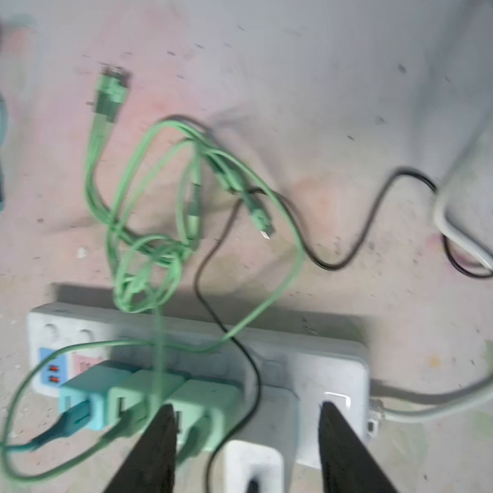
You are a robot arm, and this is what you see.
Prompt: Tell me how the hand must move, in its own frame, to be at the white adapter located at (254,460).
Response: Right: 0.8 cm / down: 8.3 cm / forward: 3.7 cm

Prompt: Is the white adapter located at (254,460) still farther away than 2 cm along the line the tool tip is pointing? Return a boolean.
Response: True

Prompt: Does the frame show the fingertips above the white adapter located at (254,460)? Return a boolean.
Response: True

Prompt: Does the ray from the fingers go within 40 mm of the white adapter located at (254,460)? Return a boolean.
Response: False

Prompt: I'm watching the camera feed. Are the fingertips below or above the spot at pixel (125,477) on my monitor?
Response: Above

